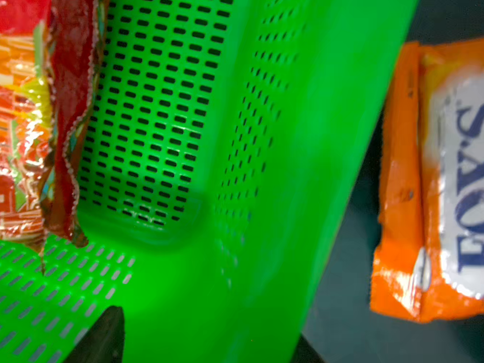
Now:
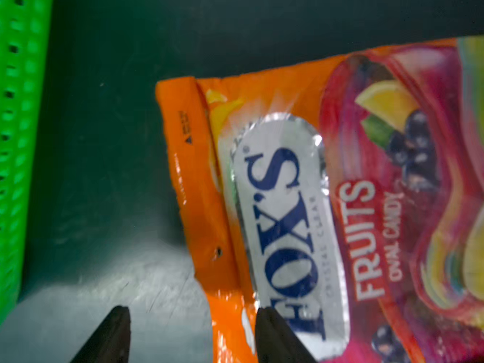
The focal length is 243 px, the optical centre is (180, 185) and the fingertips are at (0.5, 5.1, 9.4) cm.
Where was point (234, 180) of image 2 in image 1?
[442, 129]
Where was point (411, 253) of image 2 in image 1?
out of view
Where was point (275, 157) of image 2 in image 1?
[480, 111]
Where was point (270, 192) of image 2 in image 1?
[475, 139]
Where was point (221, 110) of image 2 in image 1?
[438, 70]
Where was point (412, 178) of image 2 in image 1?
out of view
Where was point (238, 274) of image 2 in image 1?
[423, 214]
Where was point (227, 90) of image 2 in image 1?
[443, 55]
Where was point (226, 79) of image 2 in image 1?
[439, 46]
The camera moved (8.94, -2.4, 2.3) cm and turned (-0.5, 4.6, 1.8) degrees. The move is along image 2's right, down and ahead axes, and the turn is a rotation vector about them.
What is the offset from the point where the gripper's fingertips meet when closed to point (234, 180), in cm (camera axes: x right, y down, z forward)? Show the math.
Same point in image 1: (442, 129)
Lens distortion: small
With the camera's turn undone = (442, 129) rotated by (0.5, -4.6, -1.8) degrees = (402, 124)
Disparity in x = 402 - 234 = 168 px
Pixels from centre = 402 - 180 = 222 px
Depth = (focal length * move right - pixels from centre * move ahead) / disparity = (243 * 8.94 - 222 * 2.3) / 168 = (2172.42 - 510.6) / 168 = 1661.82 / 168 = 9.9 cm
Right of the camera = (x - centre x) * depth / focal length = (234 - 180) * 9.9 / 243 = 2.2 cm
Down from the camera = (y - centre y) * depth / focal length = (180 - 185) * 9.9 / 243 = -0.2 cm
From the fingertips = (right, down, depth) - fingertips = (2.2, -0.2, 9.9) - (0.5, 5.1, 9.4) = (1.7, -5.3, 0.5) cm
Between the fingers? no
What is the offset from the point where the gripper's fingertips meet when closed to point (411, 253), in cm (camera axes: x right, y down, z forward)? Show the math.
Same point in image 1: out of view, so can't triangulate
Depth ≈ 8.9 cm
Right of the camera ≈ 8.5 cm
Down from the camera ≈ 2.3 cm
From the fingertips = (right, down, depth) - fingertips = (8.5, 2.3, 8.9) - (0.5, 5.1, 9.4) = (8.0, -2.8, -0.5) cm
Between the fingers? no
